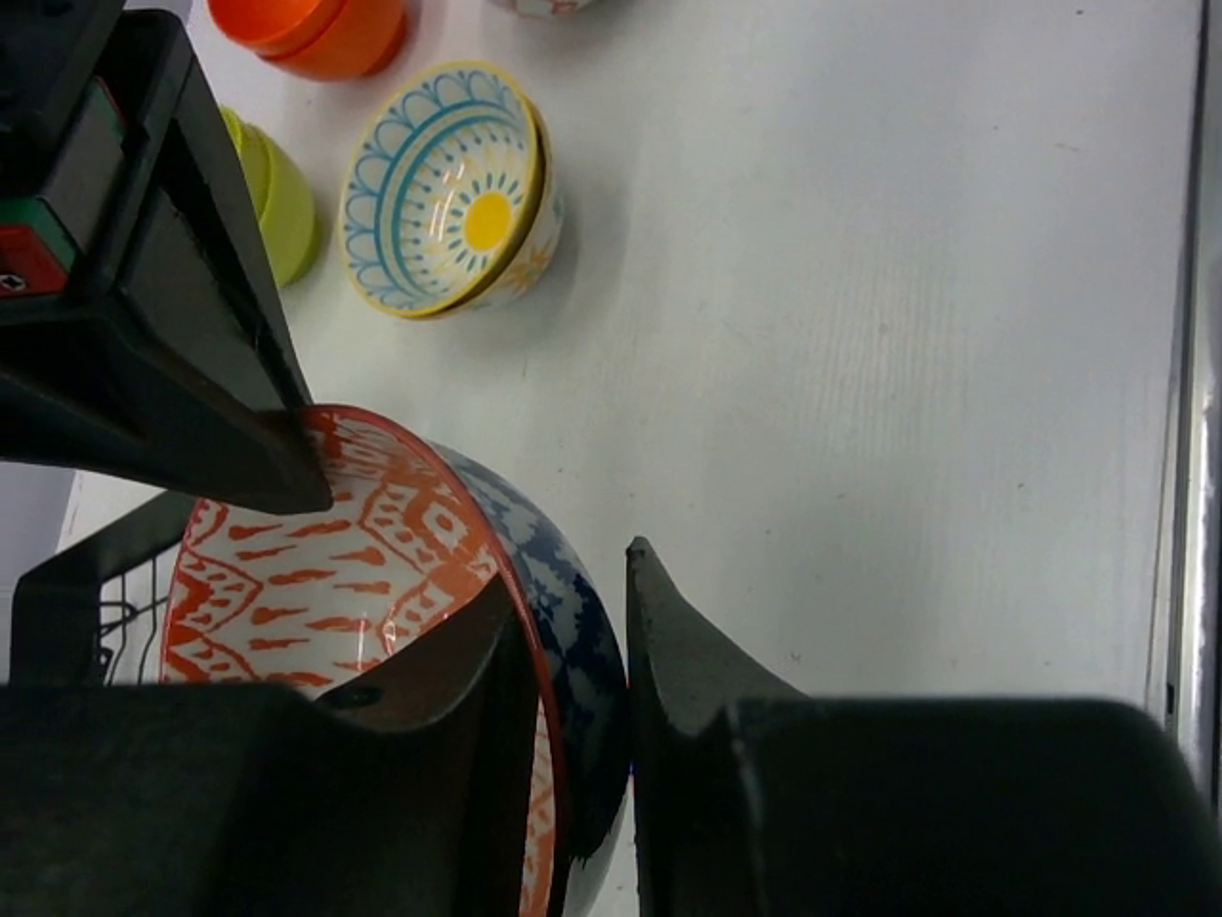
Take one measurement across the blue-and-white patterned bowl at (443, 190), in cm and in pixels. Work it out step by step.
Actual size ≈ 12.1 cm
Edges: (402, 316), (486, 63)
Size in pixels = √((486 − 402)² + (316 − 63)²) = 267 px
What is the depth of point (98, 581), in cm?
48.1
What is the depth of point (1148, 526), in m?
0.247
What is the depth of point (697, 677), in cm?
8.1
